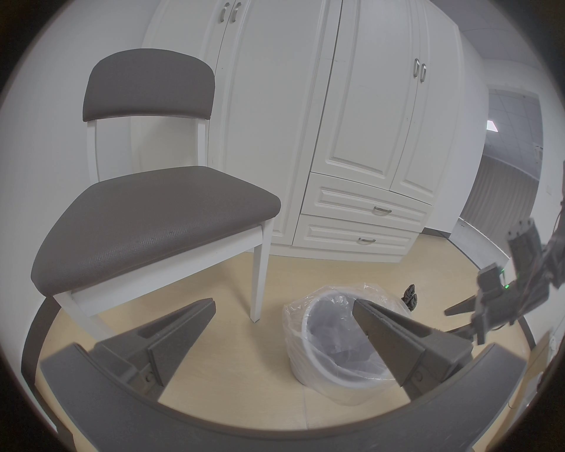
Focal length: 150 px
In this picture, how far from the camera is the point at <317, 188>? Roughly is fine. 0.60 meters
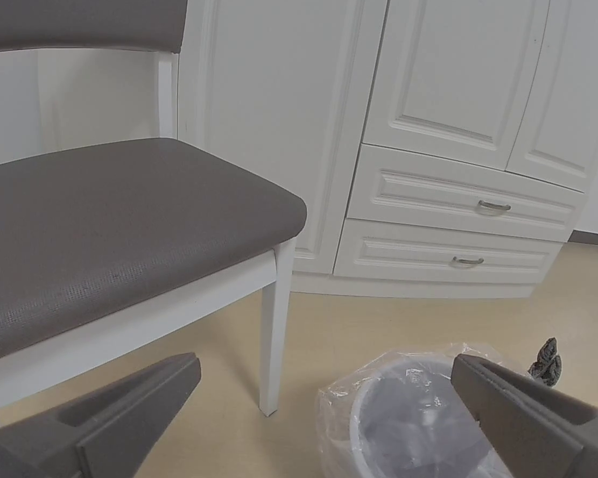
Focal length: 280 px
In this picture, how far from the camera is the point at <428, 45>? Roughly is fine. 0.46 meters
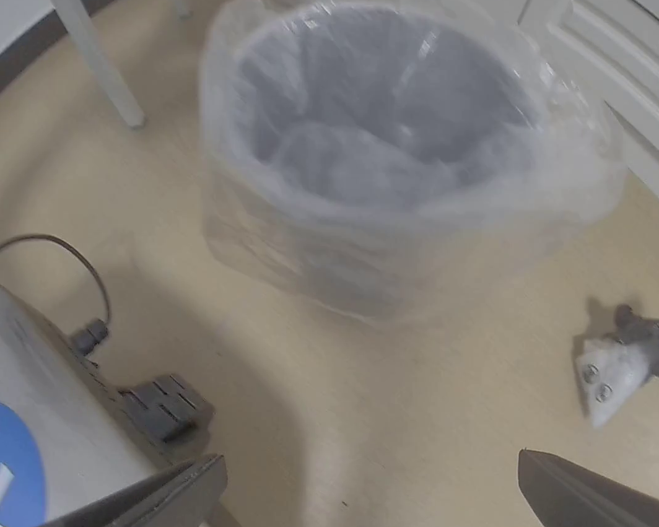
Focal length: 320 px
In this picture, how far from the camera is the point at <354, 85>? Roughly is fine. 0.27 meters
